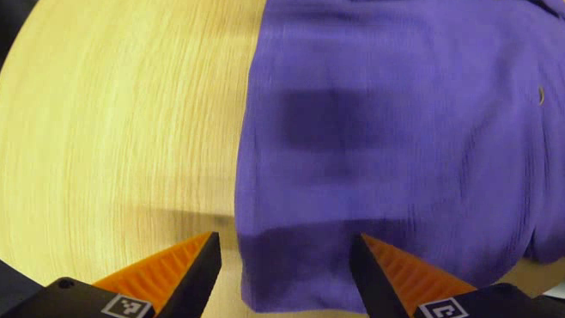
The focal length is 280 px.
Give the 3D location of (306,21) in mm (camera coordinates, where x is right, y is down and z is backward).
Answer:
(17, -107, -168)

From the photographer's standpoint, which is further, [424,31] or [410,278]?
[424,31]

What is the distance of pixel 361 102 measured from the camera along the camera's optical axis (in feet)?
0.521

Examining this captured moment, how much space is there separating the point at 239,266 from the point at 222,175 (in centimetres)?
6.6

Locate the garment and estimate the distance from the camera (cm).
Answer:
(422, 110), 15.7 cm

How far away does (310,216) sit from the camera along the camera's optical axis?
0.153 metres

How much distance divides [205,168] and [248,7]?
14.2 cm

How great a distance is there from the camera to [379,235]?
0.151 metres

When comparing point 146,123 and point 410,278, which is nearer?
point 410,278

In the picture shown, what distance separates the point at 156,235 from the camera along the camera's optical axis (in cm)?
16.0

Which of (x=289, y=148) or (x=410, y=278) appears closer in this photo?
(x=410, y=278)

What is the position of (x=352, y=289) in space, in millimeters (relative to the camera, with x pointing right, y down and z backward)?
(43, 93, -149)

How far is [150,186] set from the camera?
0.164 meters

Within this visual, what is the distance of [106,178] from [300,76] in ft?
0.517

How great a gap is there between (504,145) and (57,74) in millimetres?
393

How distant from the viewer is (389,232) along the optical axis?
0.151m

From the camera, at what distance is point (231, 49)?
0.175 m

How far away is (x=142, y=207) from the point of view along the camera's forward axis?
6.40 inches
